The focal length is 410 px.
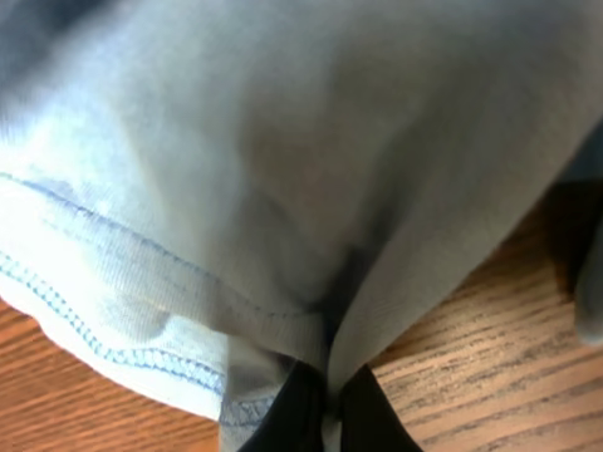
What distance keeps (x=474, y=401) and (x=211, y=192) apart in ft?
0.258

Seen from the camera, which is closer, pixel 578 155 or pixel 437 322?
pixel 578 155

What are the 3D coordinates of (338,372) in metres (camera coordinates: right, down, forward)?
(0.008, 0.030, 0.083)

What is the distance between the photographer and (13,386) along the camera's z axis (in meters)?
0.129

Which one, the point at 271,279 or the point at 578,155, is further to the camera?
the point at 271,279

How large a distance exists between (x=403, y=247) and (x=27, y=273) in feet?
0.309

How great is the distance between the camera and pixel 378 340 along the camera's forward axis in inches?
3.61

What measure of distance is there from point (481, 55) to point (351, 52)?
0.073 feet

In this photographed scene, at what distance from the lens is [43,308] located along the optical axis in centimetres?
11.0

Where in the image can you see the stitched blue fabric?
[246,188]

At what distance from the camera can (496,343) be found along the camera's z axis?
89mm

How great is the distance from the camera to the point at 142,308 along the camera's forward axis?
0.331 feet

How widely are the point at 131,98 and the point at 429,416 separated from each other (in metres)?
0.100

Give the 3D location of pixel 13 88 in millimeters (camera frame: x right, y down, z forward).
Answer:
(-61, -29, 90)

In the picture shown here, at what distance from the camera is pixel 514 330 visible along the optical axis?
0.284 ft

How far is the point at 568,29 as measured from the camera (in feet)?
0.201

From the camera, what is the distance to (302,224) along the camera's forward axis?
85mm

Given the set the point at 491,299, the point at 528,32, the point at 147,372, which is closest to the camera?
the point at 528,32
